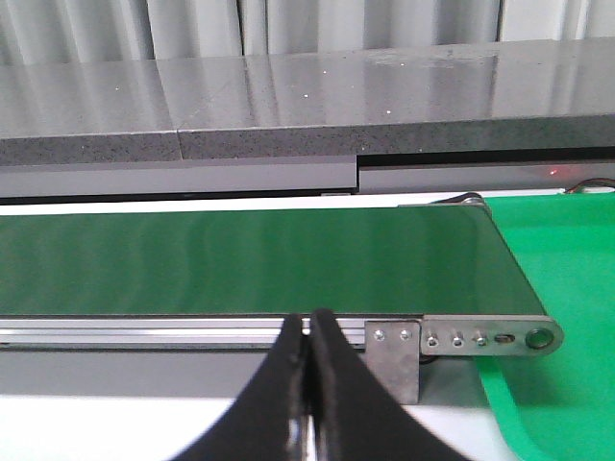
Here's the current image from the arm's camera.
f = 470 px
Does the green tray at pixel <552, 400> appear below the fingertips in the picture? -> Yes.
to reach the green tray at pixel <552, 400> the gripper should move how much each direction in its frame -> Right 6 inches, down 6 inches and forward 6 inches.
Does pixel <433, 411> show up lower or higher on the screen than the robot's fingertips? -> Lower.
